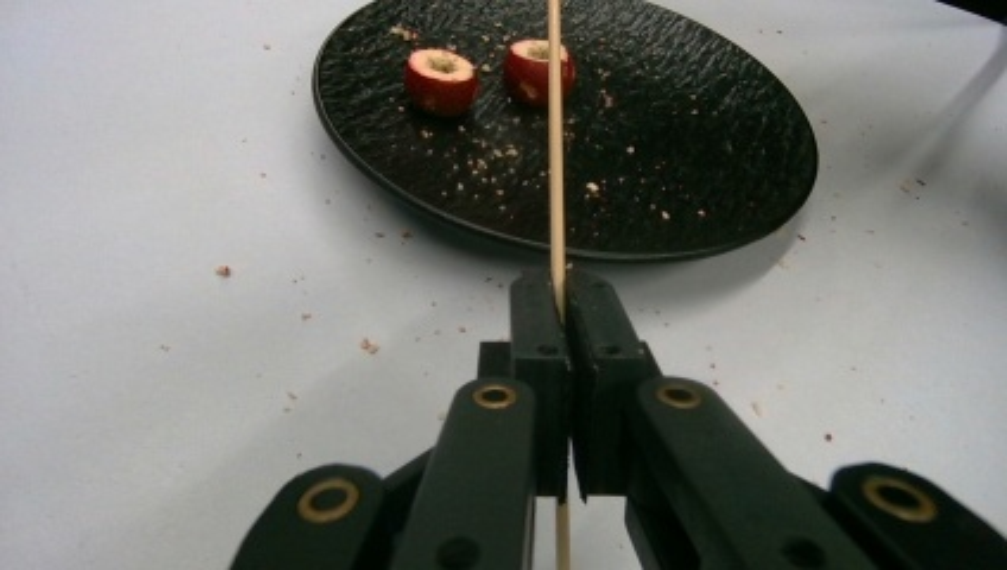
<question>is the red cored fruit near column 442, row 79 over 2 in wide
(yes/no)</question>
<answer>No.</answer>
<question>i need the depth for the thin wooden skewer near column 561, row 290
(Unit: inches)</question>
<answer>3.7</answer>
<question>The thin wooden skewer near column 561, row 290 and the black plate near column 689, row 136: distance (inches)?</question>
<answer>6.5</answer>
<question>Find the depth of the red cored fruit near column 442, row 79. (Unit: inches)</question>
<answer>7.7</answer>
